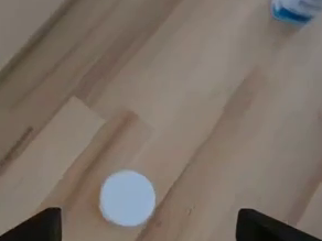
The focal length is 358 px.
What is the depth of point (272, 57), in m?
0.412
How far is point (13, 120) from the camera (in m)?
0.339
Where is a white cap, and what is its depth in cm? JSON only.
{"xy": [128, 198], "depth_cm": 28.4}
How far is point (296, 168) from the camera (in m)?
0.399
